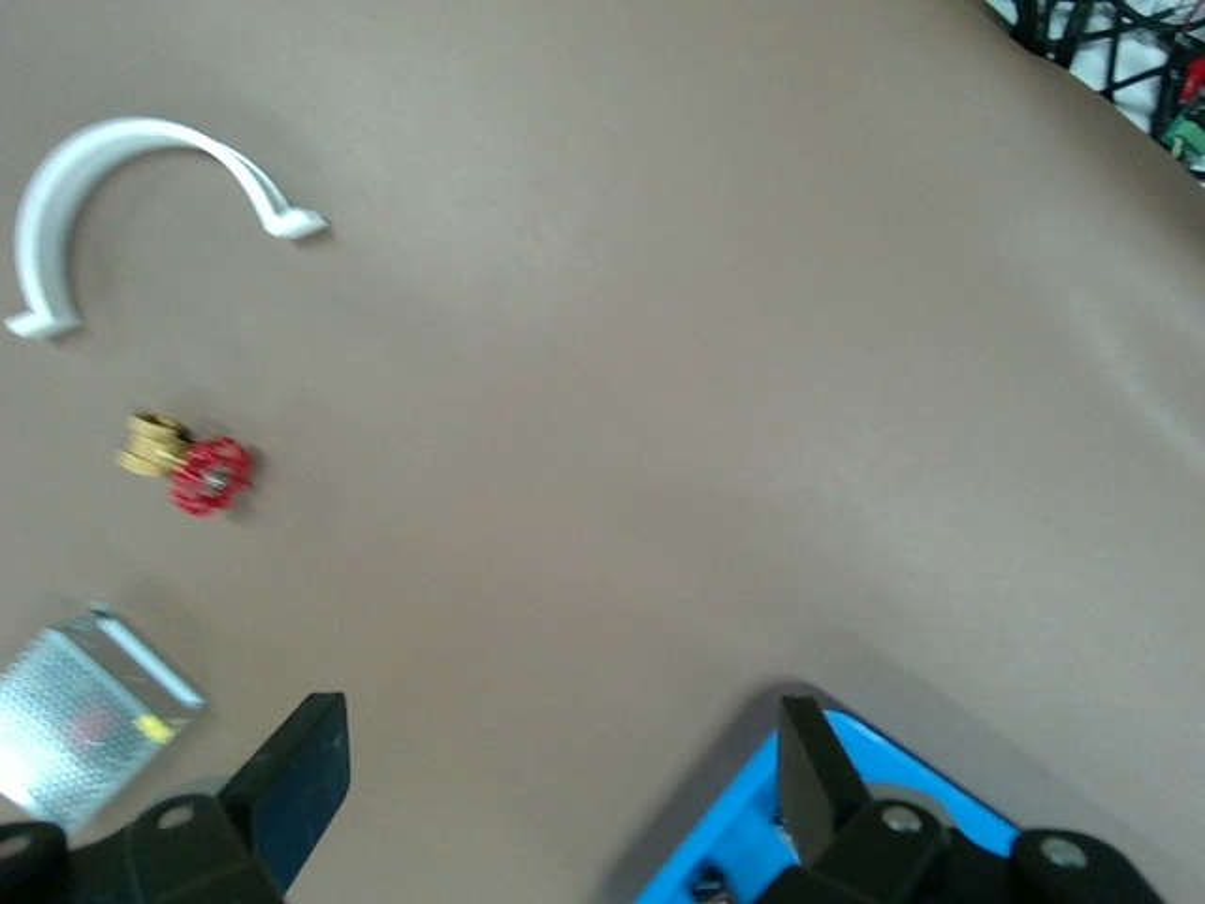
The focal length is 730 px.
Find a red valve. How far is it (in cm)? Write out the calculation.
Pixel: (211, 479)
Opposite edges: (189, 511), (234, 441)
Size in pixels = sqrt((234 - 189)**2 + (511 - 441)**2) = 83 px
Actual size ~ 4.9 cm
Depth = focal length * actual size / size in pixels = 730 * 4.9 / 83 = 43.1 cm
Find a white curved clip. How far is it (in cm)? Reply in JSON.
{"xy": [95, 151], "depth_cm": 43.1}
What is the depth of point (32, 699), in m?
0.467
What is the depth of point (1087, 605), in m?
0.479
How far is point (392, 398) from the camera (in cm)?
46.6
